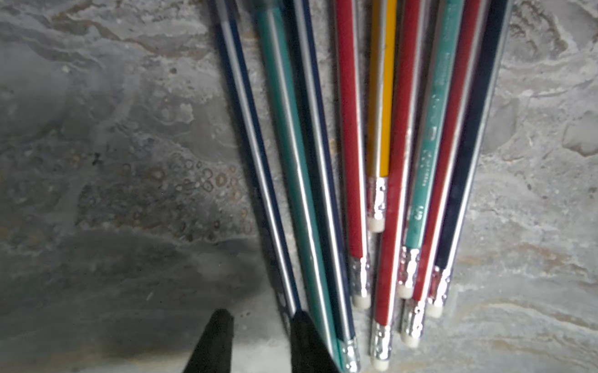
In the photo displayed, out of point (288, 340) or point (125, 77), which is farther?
point (288, 340)

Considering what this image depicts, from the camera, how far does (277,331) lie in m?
0.119

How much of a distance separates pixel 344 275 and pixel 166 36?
97 millimetres

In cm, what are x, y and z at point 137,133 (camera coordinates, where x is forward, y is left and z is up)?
(8.9, 5.1, 1.6)

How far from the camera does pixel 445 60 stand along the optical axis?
0.362ft

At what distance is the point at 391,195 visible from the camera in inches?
4.52

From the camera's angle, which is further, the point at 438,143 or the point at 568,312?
the point at 568,312

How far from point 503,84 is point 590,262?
9.2 centimetres

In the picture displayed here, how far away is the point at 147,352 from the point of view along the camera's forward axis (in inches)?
4.19

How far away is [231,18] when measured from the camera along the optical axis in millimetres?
87

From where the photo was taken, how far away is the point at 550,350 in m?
0.163

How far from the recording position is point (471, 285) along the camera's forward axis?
0.463ft

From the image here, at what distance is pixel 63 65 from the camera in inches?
3.10

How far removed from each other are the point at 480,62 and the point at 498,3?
19mm

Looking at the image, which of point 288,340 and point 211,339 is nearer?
point 211,339

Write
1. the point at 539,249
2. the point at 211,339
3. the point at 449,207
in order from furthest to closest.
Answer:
the point at 539,249, the point at 449,207, the point at 211,339

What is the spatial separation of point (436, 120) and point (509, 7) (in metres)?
0.044

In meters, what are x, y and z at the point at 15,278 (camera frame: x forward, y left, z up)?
(0.088, 0.089, -0.027)

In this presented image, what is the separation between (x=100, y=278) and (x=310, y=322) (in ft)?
0.225

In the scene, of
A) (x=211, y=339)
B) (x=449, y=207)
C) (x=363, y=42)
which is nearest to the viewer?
(x=211, y=339)

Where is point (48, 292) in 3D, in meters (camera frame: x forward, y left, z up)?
(0.092, 0.081, -0.032)

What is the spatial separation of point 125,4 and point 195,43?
2.2 cm

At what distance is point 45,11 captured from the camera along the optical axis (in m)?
0.074
